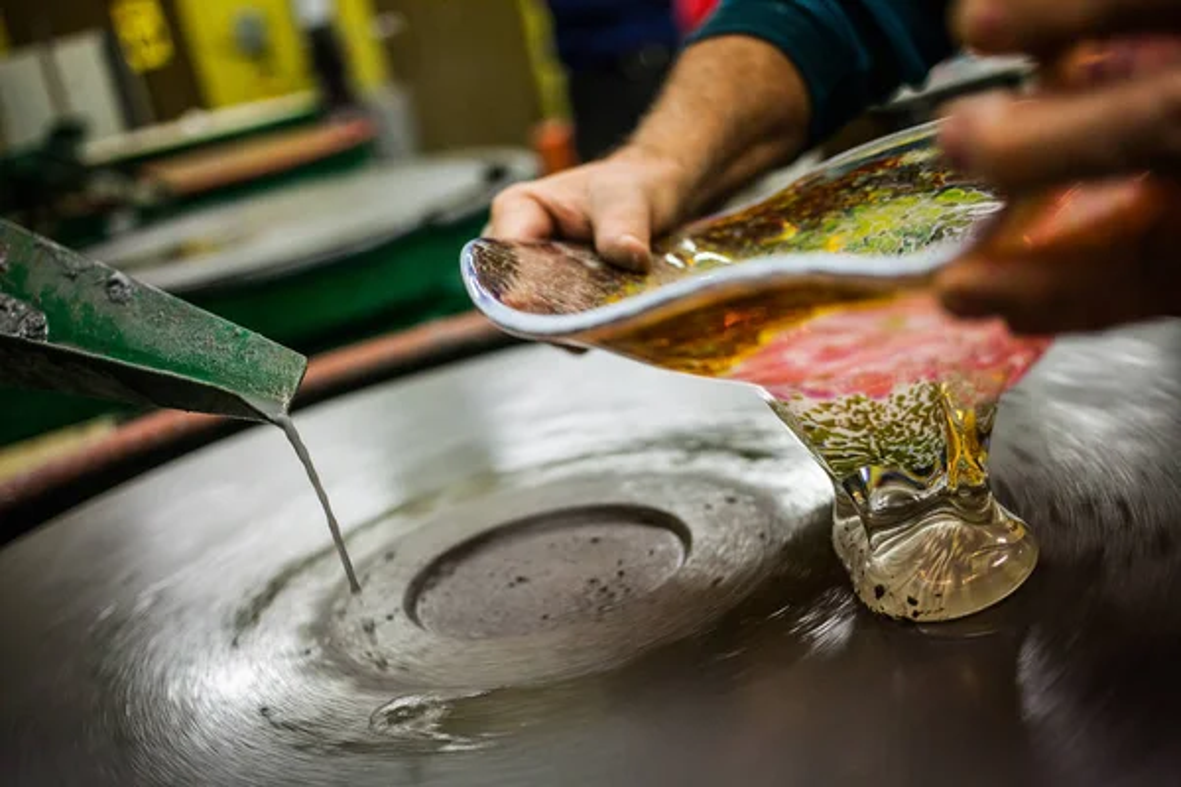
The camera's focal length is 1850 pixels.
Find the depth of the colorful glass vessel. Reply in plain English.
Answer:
The colorful glass vessel sits about 33.6 inches away.
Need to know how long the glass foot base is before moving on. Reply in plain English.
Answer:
around 3.7 inches
